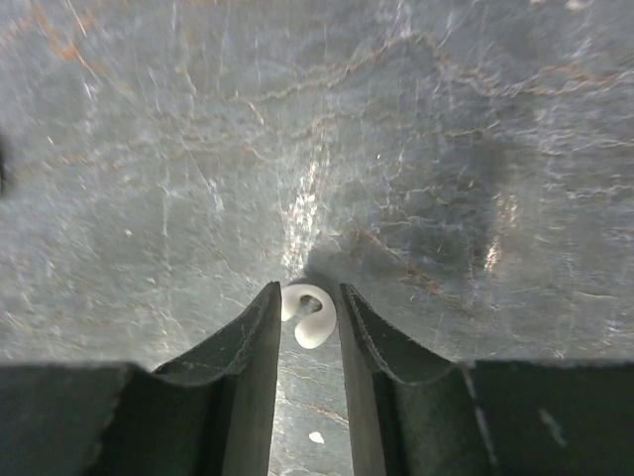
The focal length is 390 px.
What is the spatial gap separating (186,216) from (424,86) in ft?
0.377

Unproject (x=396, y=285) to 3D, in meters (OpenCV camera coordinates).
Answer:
(0.032, 0.018, 0.153)

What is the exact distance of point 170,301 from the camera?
0.638 ft

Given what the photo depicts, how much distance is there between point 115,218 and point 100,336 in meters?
0.074

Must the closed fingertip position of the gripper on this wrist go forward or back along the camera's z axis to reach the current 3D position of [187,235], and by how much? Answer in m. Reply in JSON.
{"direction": "forward", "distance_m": 0.032}

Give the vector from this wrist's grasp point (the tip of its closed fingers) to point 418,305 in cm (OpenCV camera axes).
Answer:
(4.2, 0.6, 0.3)

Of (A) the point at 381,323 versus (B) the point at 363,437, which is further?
(A) the point at 381,323

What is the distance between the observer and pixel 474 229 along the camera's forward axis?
0.453ft

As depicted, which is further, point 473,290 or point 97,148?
point 97,148

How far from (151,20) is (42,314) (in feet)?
0.598

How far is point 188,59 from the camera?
159mm

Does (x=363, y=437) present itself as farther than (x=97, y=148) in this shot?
No

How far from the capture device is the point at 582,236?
0.417ft

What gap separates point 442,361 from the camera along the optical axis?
0.078 metres

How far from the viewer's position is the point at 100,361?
22.4 centimetres

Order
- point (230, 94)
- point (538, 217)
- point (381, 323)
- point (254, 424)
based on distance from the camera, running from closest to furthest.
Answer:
1. point (254, 424)
2. point (381, 323)
3. point (538, 217)
4. point (230, 94)

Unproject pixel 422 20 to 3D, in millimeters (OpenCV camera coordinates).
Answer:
(36, -72, 127)

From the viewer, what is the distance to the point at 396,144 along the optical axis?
0.140 m

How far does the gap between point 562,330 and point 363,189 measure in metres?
0.087

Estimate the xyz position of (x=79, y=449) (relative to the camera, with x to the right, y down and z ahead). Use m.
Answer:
(-0.018, 0.016, 0.030)

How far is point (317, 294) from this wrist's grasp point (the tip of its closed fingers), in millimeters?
13

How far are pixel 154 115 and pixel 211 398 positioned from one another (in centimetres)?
15.6

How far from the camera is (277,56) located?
146 mm

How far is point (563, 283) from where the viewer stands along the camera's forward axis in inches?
5.22

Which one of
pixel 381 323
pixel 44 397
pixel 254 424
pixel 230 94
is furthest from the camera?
pixel 230 94

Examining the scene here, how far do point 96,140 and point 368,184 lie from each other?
13.4 cm

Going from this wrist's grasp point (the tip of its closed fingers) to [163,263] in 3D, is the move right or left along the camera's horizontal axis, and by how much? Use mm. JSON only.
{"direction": "left", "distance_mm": 72}
